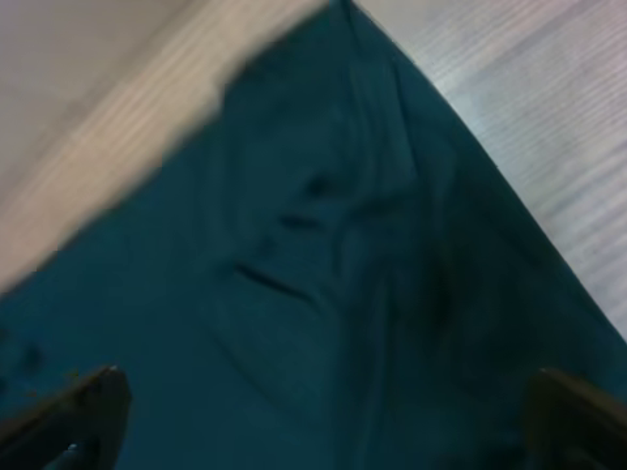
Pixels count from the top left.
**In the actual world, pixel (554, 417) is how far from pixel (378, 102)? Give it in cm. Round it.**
24

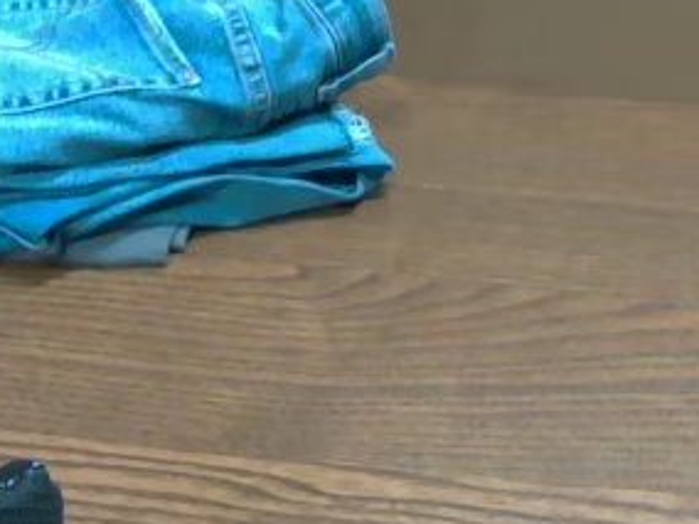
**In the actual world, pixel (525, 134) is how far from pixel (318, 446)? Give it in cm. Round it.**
30

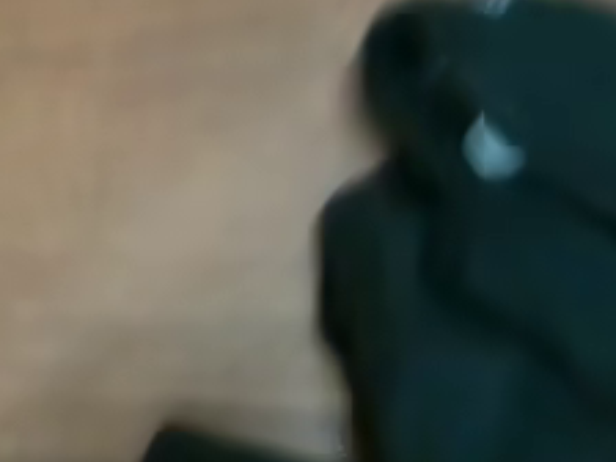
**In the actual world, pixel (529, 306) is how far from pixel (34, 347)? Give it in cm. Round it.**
15

